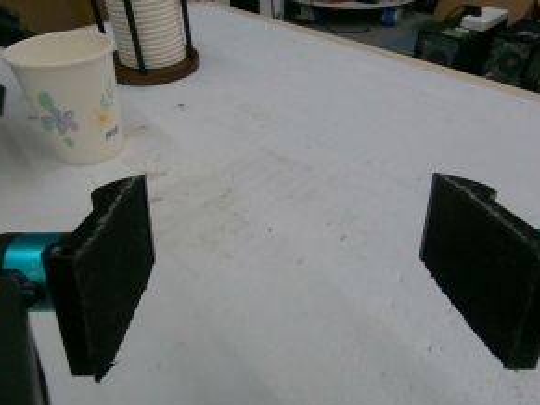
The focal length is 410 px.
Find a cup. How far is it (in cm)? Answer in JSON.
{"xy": [41, 54], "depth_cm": 29.5}
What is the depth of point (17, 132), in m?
0.351
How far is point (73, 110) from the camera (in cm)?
27.6
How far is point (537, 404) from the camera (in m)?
0.168
